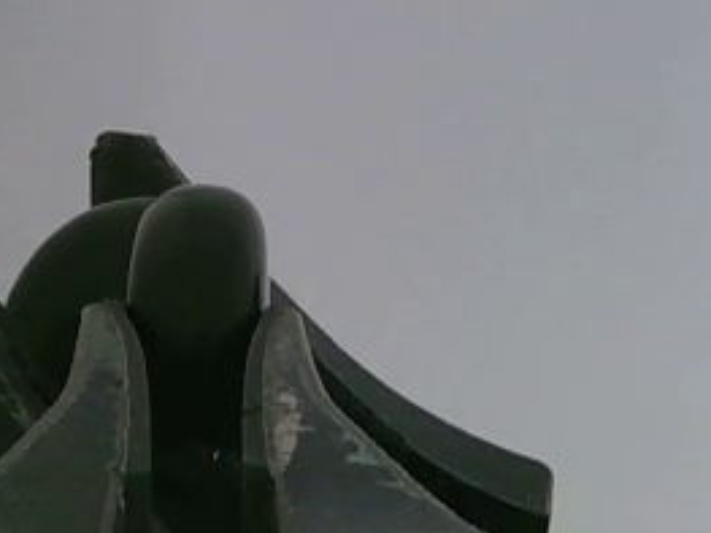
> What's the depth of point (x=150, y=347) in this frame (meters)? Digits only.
0.131
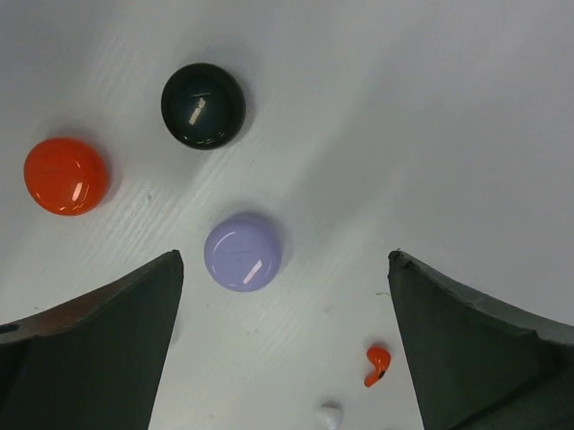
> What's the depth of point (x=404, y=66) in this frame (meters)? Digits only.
0.219
